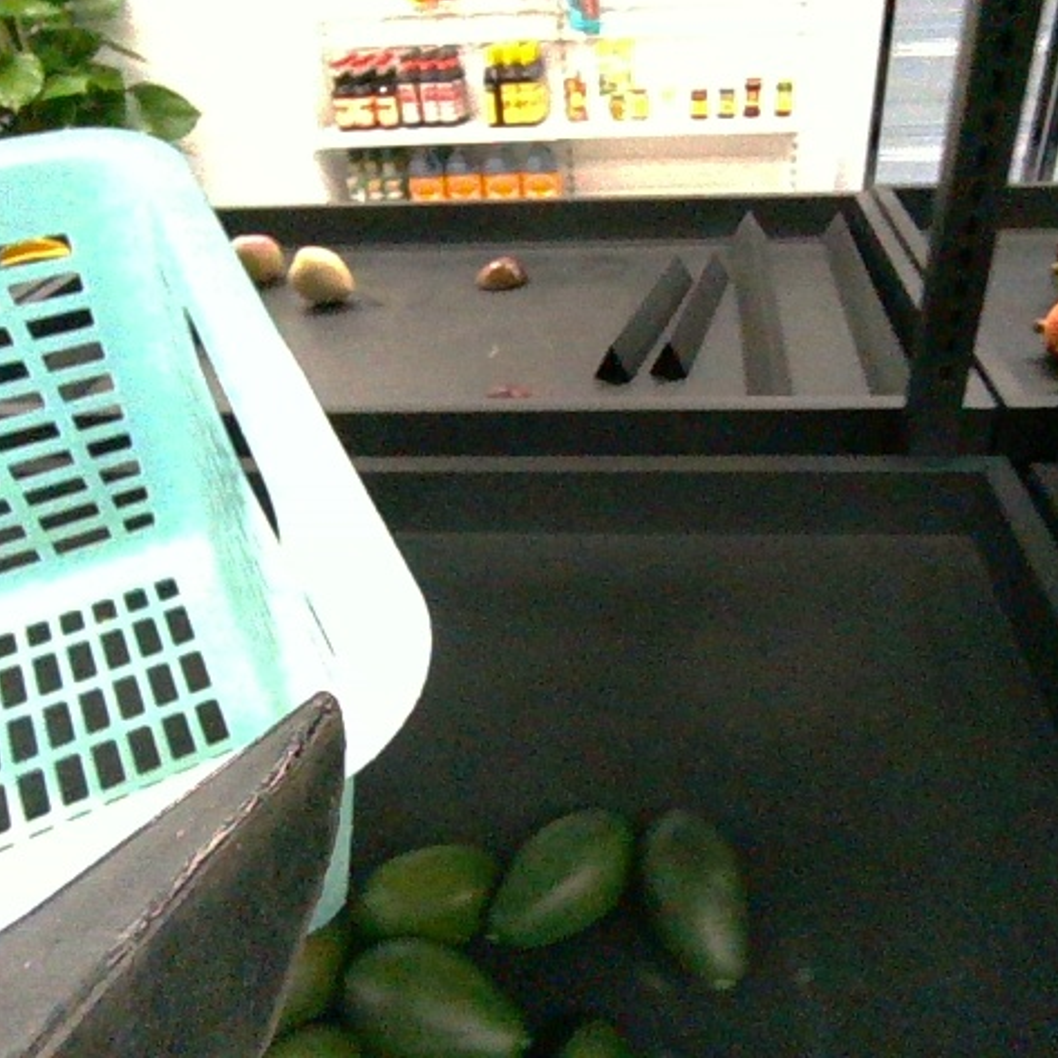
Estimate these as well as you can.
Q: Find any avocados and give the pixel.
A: x=569, y=877
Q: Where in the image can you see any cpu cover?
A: I can't see the cpu cover here.
